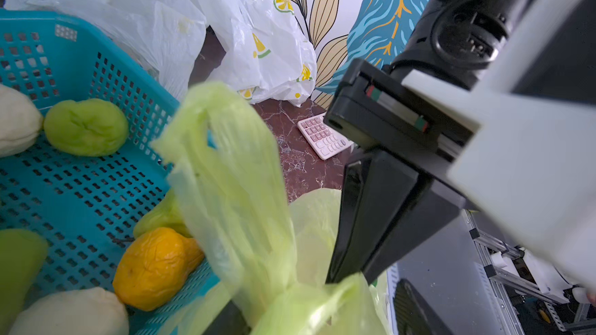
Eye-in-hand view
[INFO] L/R of the teal basket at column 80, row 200 w.r.t. gripper: Left.
[INFO] tool tip to the teal basket along axis: 159 millimeters.
